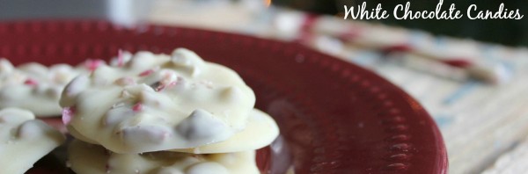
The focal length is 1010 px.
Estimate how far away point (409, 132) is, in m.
0.328
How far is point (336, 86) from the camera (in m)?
0.385
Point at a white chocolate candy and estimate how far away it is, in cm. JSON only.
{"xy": [158, 103], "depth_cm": 30.4}
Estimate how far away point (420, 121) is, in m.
0.334
